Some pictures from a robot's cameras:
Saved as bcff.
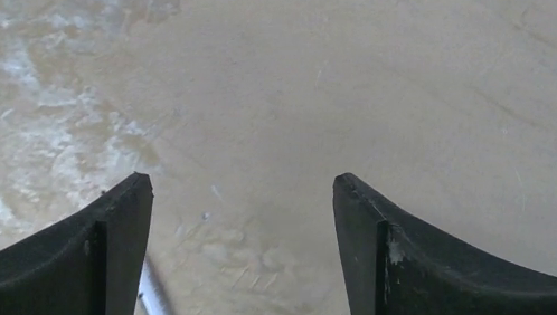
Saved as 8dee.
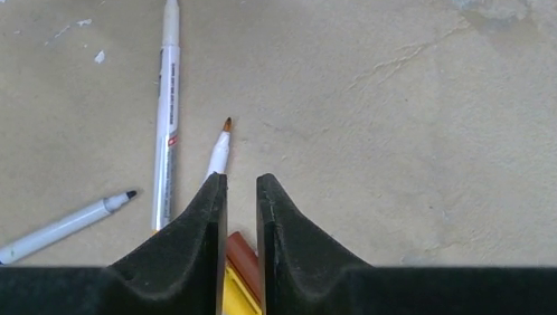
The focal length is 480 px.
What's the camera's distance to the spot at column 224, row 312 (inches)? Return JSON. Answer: {"value_in": 9.4}
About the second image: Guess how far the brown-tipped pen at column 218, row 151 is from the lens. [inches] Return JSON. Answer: {"value_in": 9.5}
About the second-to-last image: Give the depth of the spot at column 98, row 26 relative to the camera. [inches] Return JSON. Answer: {"value_in": 9.6}
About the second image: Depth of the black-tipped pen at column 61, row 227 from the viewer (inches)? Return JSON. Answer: {"value_in": 9.7}
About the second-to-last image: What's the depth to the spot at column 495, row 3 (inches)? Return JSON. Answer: {"value_in": 10.2}
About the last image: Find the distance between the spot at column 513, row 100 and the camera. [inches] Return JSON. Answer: {"value_in": 9.0}
